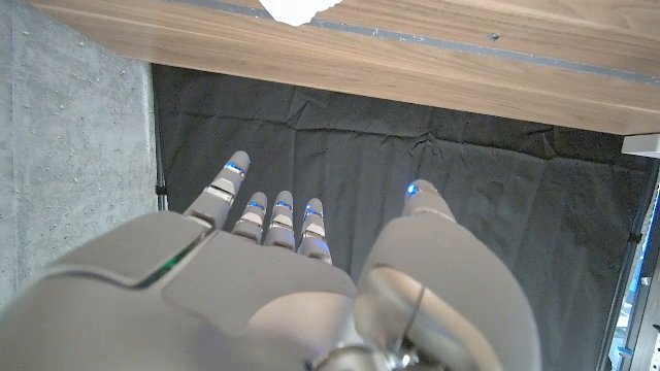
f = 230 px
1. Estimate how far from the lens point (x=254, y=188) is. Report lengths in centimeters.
Estimated at 68.5 cm.
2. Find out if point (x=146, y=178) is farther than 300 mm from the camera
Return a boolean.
true
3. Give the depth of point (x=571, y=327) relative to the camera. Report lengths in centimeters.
Roughly 83.8 cm from the viewpoint.
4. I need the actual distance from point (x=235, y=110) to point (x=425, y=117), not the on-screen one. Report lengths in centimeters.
Roughly 53.9 cm in a straight line.
